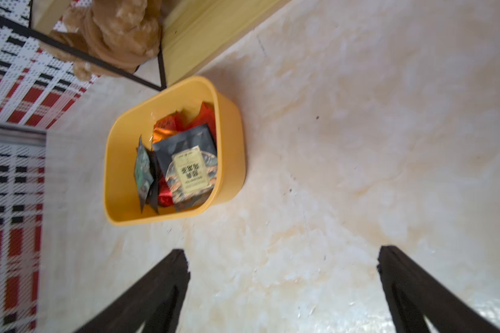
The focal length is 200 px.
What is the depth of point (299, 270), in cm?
23.8
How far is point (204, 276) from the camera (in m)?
0.297
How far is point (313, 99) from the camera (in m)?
0.262
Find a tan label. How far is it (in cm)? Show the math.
Pixel: (189, 163)
Endpoints: (184, 150), (198, 190)
Apparent span = sqrt((198 - 184)**2 + (190 - 150)**2) = 42 px
Real span ~ 5.4 cm
Distance = focal length * real span / apparent span = 200 * 5.4 / 42 = 25.7 cm
